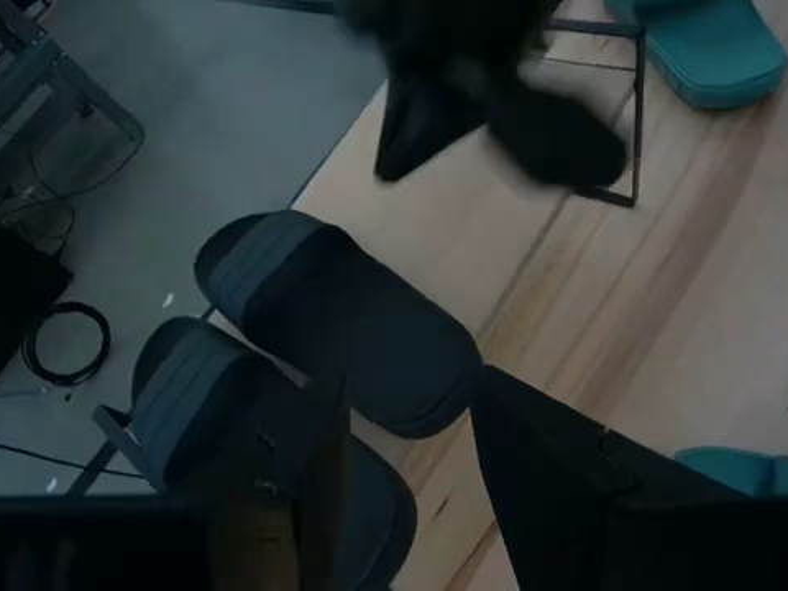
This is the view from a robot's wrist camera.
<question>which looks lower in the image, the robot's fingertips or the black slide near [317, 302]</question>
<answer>the robot's fingertips</answer>
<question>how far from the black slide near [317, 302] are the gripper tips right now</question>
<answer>roughly 22 cm</answer>
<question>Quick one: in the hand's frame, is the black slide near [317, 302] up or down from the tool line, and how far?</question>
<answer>down 6 cm</answer>
